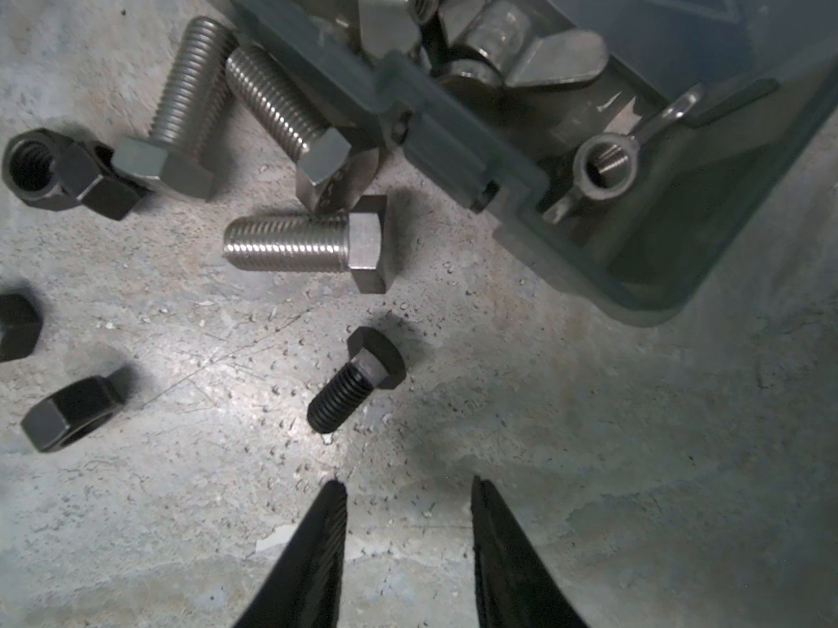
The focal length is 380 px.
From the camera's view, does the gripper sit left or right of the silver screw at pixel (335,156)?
right
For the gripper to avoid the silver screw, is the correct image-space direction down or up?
down
